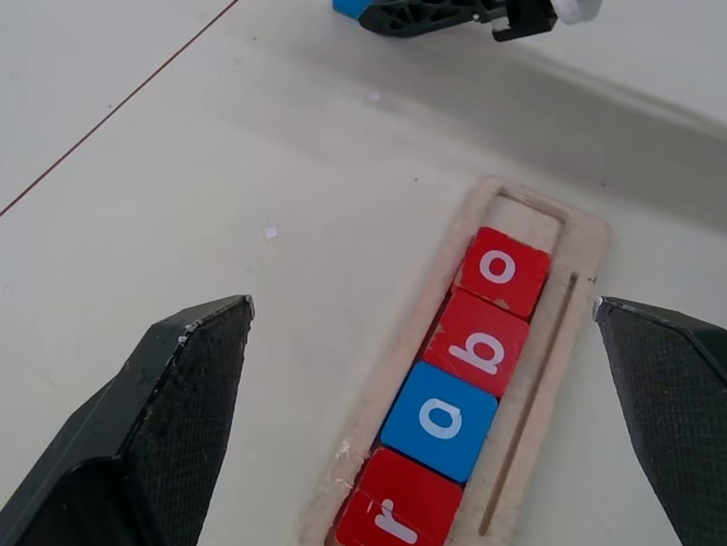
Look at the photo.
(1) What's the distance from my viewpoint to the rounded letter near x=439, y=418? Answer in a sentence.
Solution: Measured from the camera, the rounded letter near x=439, y=418 is 0.163 meters away.
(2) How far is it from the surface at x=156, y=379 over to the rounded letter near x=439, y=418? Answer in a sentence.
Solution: The distance separating the surface at x=156, y=379 and the rounded letter near x=439, y=418 is roughly 0.115 meters.
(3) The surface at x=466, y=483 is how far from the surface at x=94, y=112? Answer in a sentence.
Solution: The 3D distance between the surface at x=94, y=112 and the surface at x=466, y=483 comes to 0.223 meters.
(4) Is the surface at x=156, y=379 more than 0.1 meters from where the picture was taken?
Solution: No.
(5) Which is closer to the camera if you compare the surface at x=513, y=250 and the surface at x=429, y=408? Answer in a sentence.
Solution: Comparing the surface at x=513, y=250 and the surface at x=429, y=408, the smaller distance from the camera belongs to the surface at x=429, y=408.
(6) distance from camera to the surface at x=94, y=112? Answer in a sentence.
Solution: The scene depth at the surface at x=94, y=112 is 0.232 meters.
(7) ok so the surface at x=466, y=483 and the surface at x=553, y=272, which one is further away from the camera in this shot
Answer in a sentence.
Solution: In this photo, of the surface at x=466, y=483 and the surface at x=553, y=272, the more distant one is the surface at x=553, y=272.
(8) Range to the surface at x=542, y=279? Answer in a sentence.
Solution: Along the camera's viewing axis, the surface at x=542, y=279 is 0.189 meters out.
